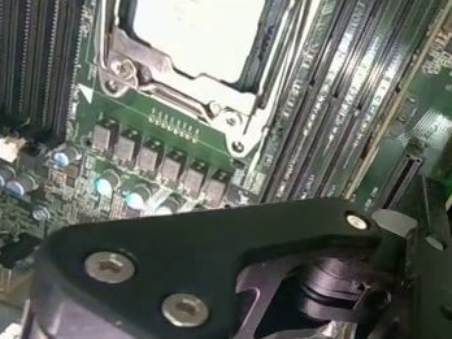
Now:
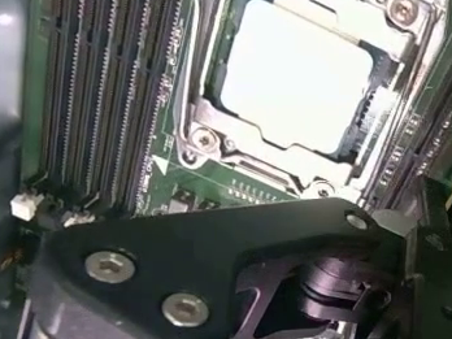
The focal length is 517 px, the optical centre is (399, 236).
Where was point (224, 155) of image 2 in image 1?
[141, 84]
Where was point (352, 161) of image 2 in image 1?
[255, 91]
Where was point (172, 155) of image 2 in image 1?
[96, 84]
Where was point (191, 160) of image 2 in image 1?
[113, 89]
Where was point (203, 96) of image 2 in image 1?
[118, 26]
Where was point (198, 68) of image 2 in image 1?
out of view
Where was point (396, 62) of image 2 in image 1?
out of view
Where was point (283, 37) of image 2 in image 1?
out of view
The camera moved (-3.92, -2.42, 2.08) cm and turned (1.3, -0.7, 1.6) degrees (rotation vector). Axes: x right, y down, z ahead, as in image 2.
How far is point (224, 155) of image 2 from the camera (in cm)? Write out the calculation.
In image 1: (141, 84)
Lens distortion: small
With the camera's turn undone = (141, 84) rotated by (-1.3, 0.7, -1.6) degrees = (146, 105)
Shift in x = 146 − 224 = -78 px
Pixels from centre = 146 − 399 = -253 px
Depth = (focal length × move right − pixels from centre × move ahead) / shift = (517 × (-3.92) − (-253) × 2.08) / (-78) = (-2026.64 − (-526.24)) / (-78) = -1500.4 / (-78) = 19.2 cm
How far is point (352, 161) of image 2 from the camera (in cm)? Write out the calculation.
In image 1: (255, 91)
Lens distortion: small
With the camera's turn undone = (255, 91) rotated by (-1.3, 0.7, -1.6) degrees = (259, 108)
Shift in x = 259 − 352 = -93 px
Pixels from centre = 259 − 399 = -140 px
Depth = (focal length × move right − pixels from centre × move ahead) / shift = (517 × (-3.92) − (-140) × 2.08) / (-93) = (-2026.64 − (-291.2)) / (-93) = -1735.44 / (-93) = 18.7 cm
